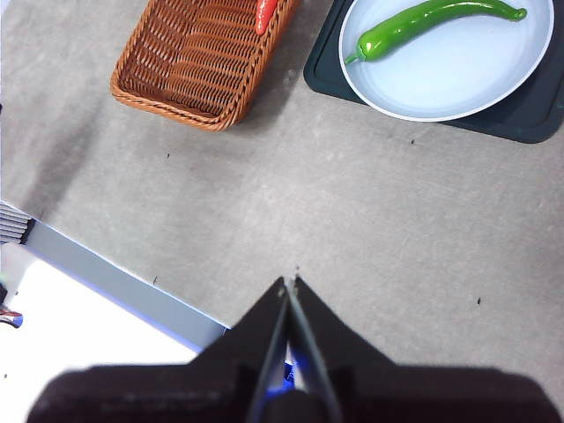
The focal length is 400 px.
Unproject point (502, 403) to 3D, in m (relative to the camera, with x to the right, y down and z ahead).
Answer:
(0.028, 0.026, 0.053)

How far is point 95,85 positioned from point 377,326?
1.693ft

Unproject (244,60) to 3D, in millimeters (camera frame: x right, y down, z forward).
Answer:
(-55, -184, 488)

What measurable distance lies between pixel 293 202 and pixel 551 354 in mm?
267

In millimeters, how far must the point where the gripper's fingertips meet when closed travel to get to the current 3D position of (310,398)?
66

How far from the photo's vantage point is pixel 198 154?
49.2cm

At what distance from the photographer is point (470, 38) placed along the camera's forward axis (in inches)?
15.86

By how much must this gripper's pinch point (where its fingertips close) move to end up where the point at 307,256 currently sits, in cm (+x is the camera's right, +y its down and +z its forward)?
(2.0, 2.2, 27.9)

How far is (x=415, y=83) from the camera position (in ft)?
1.355

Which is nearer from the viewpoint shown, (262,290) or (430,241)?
(430,241)

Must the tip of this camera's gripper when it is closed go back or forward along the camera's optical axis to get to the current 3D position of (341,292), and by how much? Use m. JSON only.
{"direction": "forward", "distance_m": 0.258}

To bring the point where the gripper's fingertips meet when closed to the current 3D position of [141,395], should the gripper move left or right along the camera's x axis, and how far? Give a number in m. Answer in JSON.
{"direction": "left", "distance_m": 0.019}

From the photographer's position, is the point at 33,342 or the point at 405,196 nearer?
the point at 405,196

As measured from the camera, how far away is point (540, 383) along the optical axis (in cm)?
32.1

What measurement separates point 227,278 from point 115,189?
210mm

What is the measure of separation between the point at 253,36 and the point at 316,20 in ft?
0.261

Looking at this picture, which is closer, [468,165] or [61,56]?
[468,165]

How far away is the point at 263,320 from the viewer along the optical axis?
3.85 inches

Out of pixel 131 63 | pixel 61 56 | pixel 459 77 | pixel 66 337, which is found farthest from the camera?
pixel 61 56

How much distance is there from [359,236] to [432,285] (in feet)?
0.266

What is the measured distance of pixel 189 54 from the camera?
52.2cm

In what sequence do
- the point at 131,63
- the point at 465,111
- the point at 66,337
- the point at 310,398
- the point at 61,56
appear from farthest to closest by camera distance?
the point at 61,56
the point at 66,337
the point at 131,63
the point at 465,111
the point at 310,398

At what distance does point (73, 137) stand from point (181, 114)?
0.238 m

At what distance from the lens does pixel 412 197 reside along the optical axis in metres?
0.392

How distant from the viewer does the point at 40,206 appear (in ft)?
1.847

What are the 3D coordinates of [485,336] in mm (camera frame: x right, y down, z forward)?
(168, 108, 342)

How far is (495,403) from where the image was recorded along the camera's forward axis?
0.174 feet
